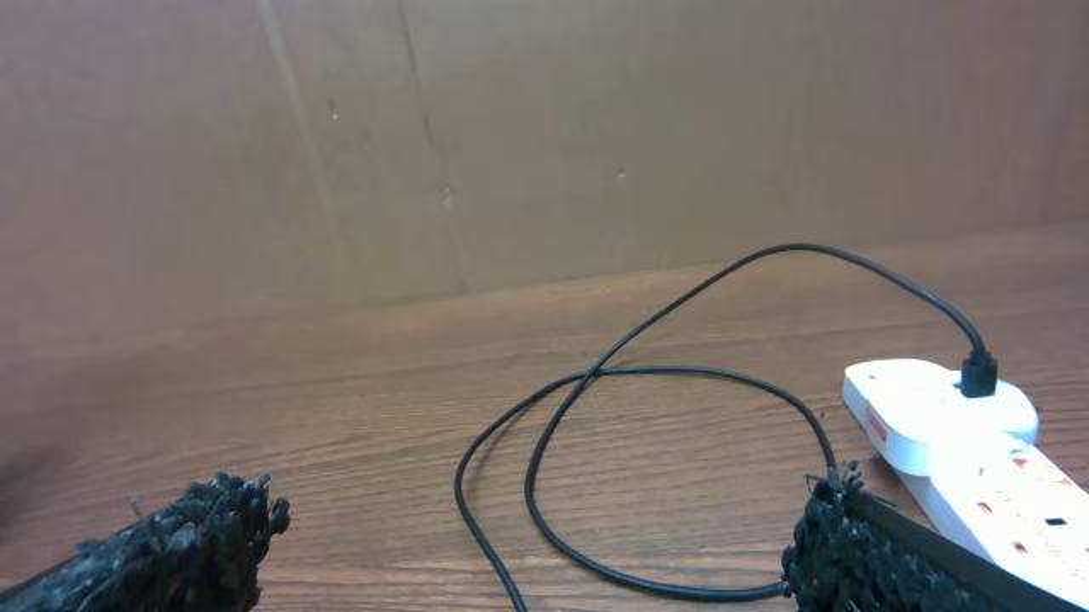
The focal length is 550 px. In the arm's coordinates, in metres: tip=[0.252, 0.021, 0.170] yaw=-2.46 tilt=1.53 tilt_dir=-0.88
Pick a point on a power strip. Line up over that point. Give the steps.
Power strip: pixel (955, 447)
Going straight down, the gripper lands: below the image
Gap right in the image ≈ 0.180 m
Gap up in the image ≈ 0.140 m
Image right, in the arm's axes = (cos(yaw), sin(yaw)) = (cos(-2.46), sin(-2.46)) = (-0.777, -0.630)
Image up, in the arm's axes = (-sin(yaw), cos(yaw)) = (0.630, -0.777)
Move = gap right × image right + gap up × image up = 0.180 × (-0.777, -0.630) + 0.140 × (0.630, -0.777) = (-0.052, -0.222) m
Target = tip + move = (0.252, 0.021) + (-0.052, -0.222) = (0.200, -0.201) m
Length of the move = √((-0.052)² + (-0.222)²) = 0.228 m
Lined up to begin with (within 0.02 m)? 0.228 ≥ 0.02, so no
